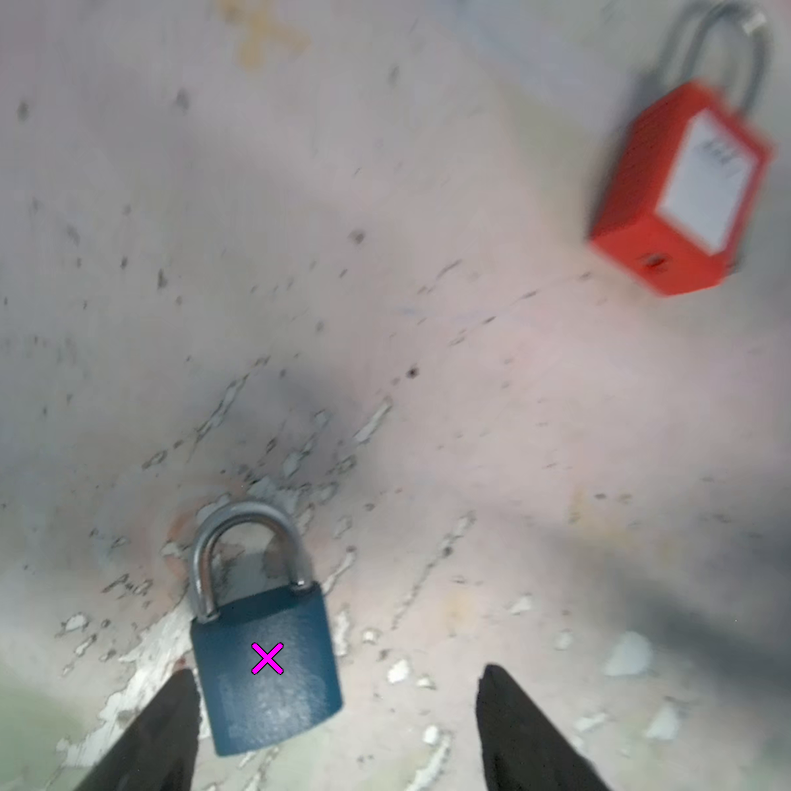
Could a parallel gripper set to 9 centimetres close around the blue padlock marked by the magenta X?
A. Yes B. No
A. Yes
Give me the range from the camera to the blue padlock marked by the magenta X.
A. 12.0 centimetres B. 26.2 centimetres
A. 12.0 centimetres
